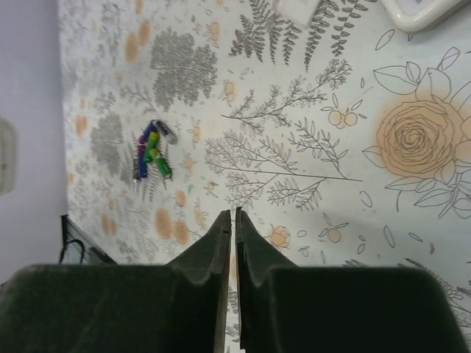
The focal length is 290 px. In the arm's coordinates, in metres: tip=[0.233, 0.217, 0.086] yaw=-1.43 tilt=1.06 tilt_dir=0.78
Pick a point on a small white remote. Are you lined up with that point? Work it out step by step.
Small white remote: at (413, 15)
Where the gripper would land if it went straight down: (313, 200)
Offset right in the image ~ 0.064 m
Offset up in the image ~ 0.096 m
Image right, in the arm's axes = (cos(yaw), sin(yaw)) = (cos(-1.43), sin(-1.43)) = (0.140, -0.990)
Image up, in the arm's axes = (-sin(yaw), cos(yaw)) = (0.990, 0.140)
Move = offset right * image right + offset up * image up = 0.064 * (0.140, -0.990) + 0.096 * (0.990, 0.140) = (0.104, -0.050) m
Goal = tip + move = (0.233, 0.217) + (0.104, -0.050) = (0.337, 0.167) m
Distance to move = sqrt(0.104**2 + (-0.050)**2) = 0.115 m
Lined up (within 0.02 m)? 0.115 >= 0.02, so no
